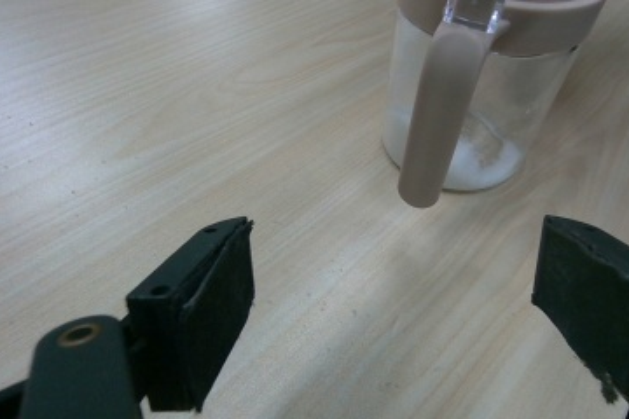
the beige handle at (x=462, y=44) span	6.8 cm.
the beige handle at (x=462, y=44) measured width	1.7 cm.
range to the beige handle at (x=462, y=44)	11.5 cm.
